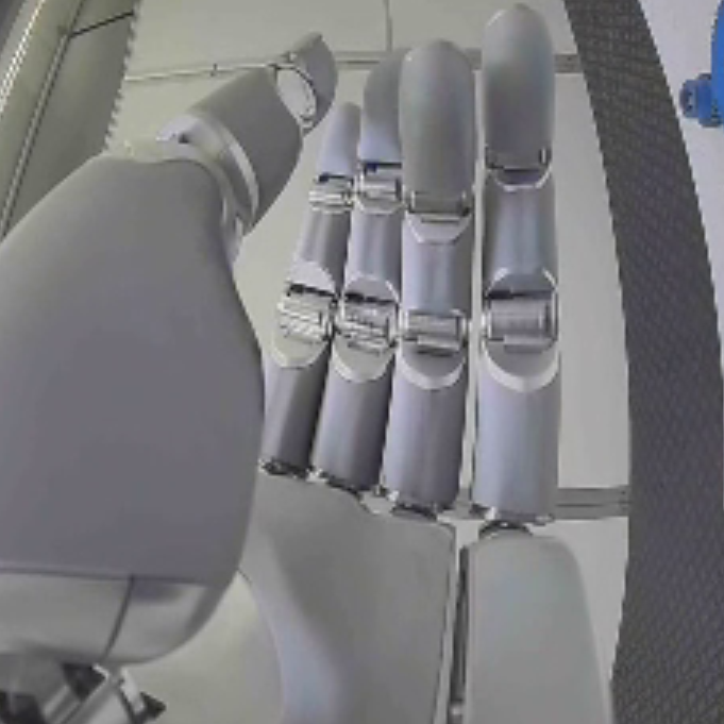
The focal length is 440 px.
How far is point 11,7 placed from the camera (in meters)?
1.118

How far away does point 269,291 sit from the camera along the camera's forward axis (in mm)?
984

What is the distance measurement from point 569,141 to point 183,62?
110.5cm

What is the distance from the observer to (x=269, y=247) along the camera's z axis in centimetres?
99.8

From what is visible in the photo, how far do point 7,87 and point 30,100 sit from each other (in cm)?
14.9

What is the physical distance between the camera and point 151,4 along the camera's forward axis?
3.674ft

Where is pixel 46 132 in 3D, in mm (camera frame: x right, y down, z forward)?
(-1400, -789, 1458)

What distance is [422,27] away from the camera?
1.044 m

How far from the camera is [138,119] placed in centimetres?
107.0

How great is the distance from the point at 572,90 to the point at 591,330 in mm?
499

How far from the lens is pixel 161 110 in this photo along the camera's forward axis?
1.059 m

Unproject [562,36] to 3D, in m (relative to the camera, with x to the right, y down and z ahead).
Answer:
(0.604, -0.657, 1.027)

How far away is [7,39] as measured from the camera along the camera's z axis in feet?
3.688

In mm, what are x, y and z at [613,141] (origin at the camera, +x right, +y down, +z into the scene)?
(225, -132, 333)

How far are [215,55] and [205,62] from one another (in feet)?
0.110

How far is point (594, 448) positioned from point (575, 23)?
0.754 meters

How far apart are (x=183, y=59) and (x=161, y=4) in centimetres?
25.9

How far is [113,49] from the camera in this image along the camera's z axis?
1.474m
